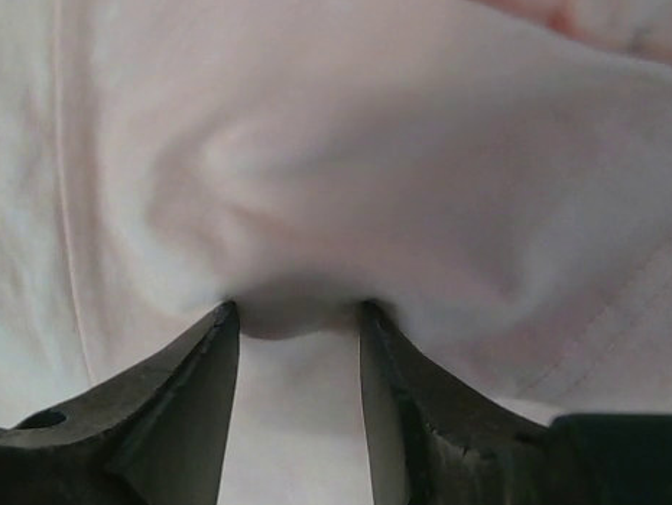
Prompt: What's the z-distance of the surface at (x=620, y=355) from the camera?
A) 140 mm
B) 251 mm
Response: A

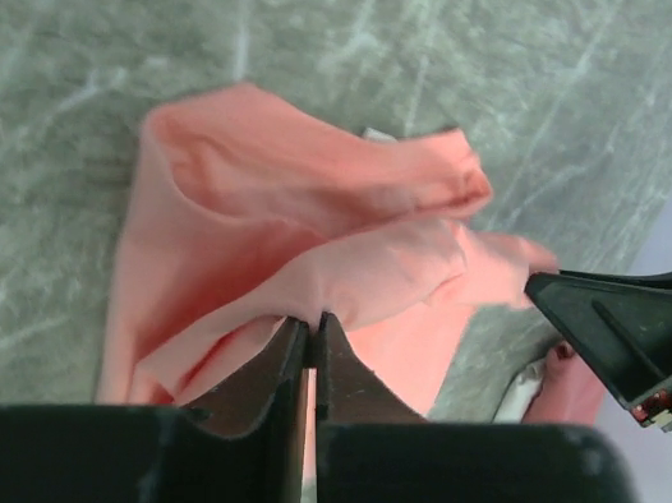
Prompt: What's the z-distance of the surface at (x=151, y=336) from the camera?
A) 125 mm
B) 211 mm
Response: B

